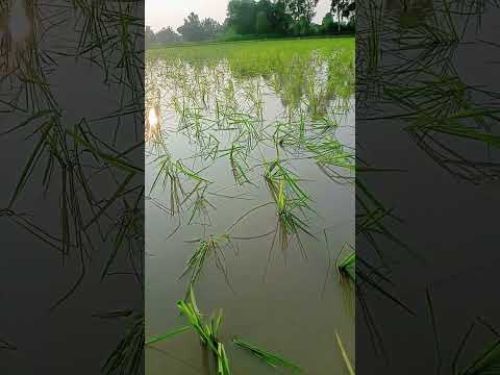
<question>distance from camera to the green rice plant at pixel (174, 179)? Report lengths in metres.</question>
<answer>2.64 meters</answer>
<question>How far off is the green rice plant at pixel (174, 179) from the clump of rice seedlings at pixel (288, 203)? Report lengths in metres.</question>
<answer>0.49 meters</answer>
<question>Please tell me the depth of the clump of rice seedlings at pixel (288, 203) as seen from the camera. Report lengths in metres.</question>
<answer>2.64 meters</answer>
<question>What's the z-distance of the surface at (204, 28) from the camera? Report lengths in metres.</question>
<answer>2.67 meters</answer>
